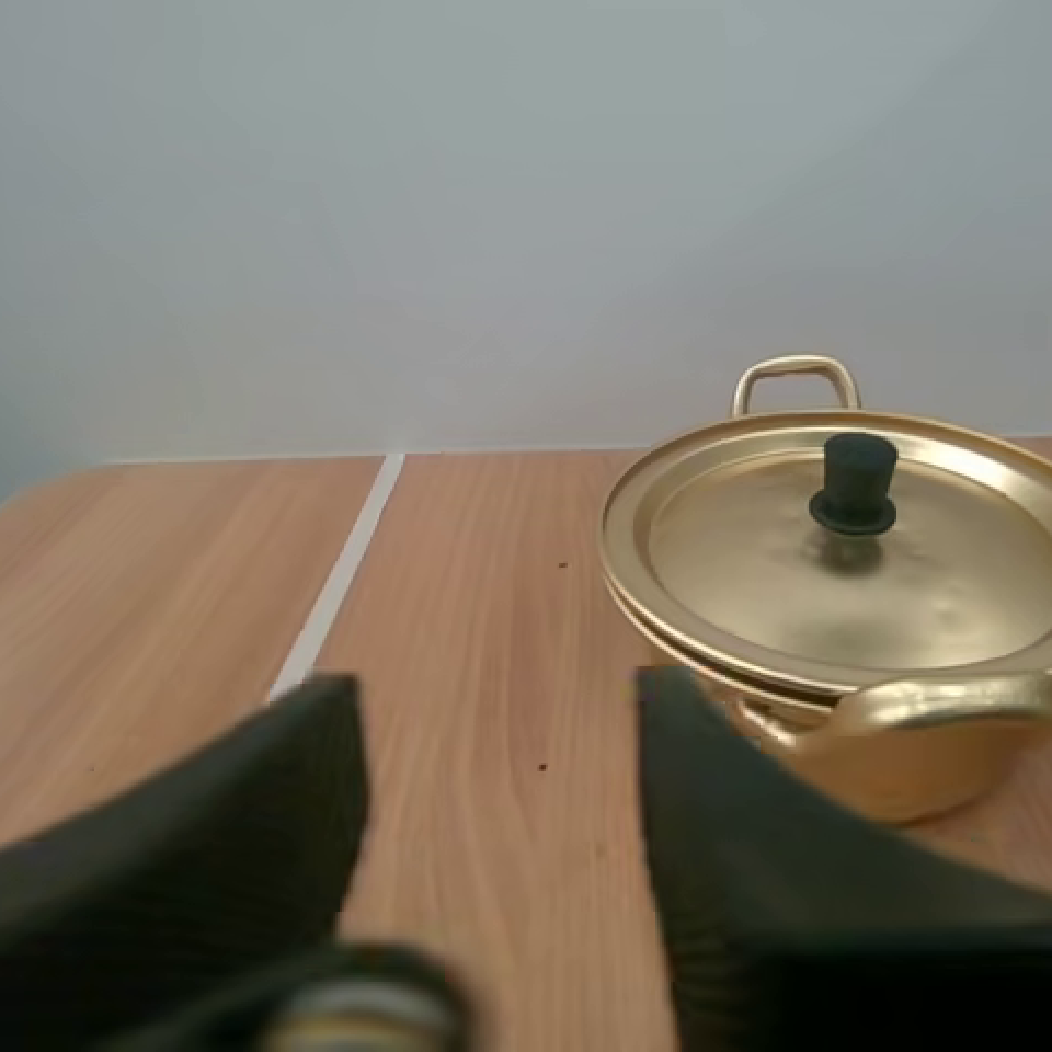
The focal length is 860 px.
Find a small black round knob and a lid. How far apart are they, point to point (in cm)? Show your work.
Small black round knob: at (855, 505), depth ~ 27.4 cm
Lid: at (844, 549), depth ~ 27.0 cm
Difference in the image plane ~ 1.5 cm
Depth difference = 27.4 - 27.0 = 0.4 cm
Distance = sqrt(difference in the image plane**2 + depth difference**2) = sqrt(1.5**2 + 0.4**2) = 1.6 cm
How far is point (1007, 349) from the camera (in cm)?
46.1
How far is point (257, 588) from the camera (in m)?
0.402
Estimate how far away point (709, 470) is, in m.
0.338
